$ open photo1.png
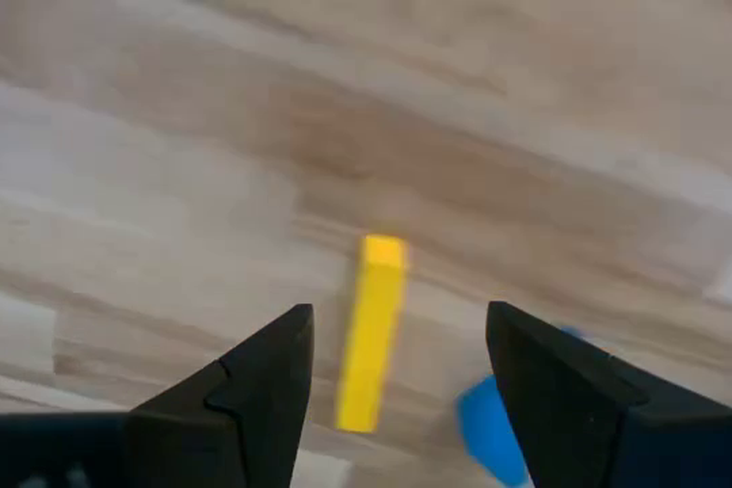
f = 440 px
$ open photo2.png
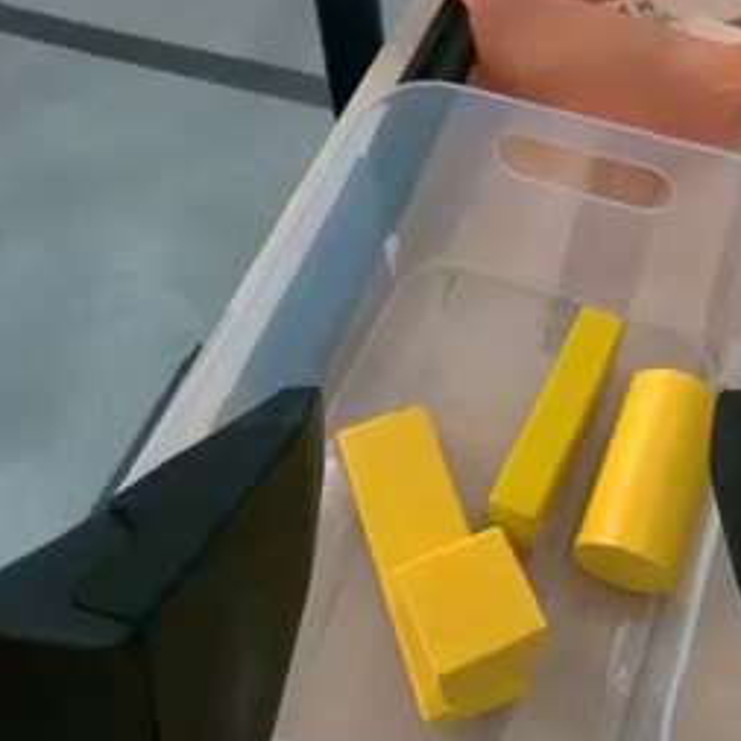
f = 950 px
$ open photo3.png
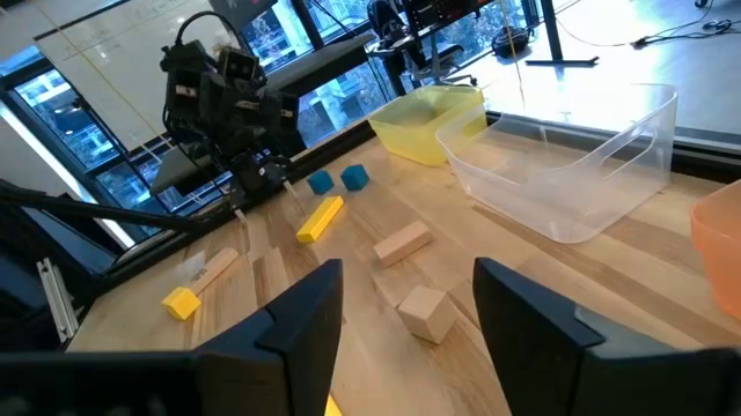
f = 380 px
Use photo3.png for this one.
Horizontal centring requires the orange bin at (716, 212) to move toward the left.
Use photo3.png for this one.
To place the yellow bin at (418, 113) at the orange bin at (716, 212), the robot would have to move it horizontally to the right in the image.
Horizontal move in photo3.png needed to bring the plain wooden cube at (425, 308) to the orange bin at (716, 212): right.
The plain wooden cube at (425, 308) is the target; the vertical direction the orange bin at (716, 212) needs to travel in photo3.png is down.
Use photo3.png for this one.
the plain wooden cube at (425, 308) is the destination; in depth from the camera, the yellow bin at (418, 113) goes closer
